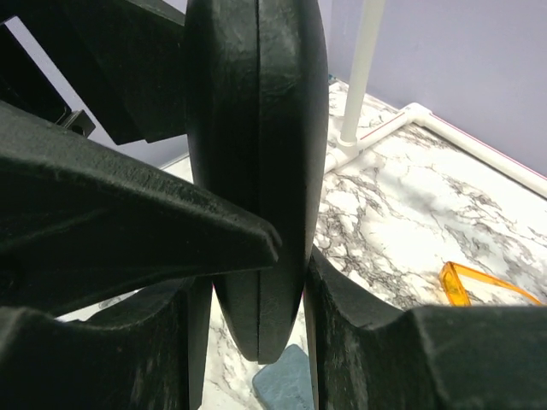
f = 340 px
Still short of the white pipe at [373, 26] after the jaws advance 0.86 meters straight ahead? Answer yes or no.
no

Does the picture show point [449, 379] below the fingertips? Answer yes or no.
yes

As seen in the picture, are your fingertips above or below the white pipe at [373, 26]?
below

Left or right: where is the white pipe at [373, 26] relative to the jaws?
right

